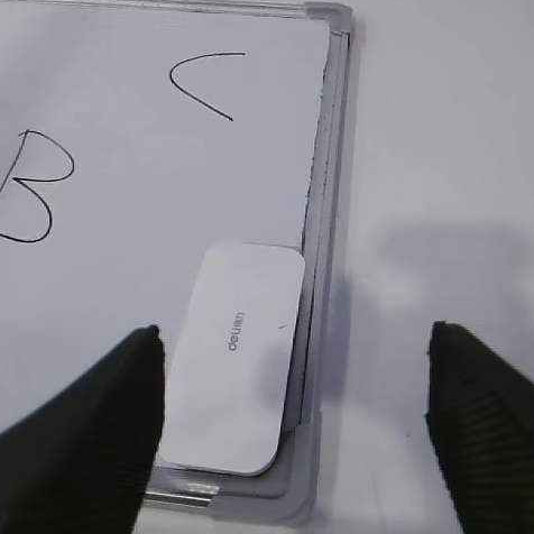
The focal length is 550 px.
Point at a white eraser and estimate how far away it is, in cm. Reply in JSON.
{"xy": [227, 377], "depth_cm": 27.8}
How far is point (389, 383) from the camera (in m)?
0.320
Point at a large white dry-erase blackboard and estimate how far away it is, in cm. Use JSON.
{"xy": [114, 140], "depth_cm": 43.3}
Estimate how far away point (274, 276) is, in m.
0.316
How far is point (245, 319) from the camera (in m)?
0.296
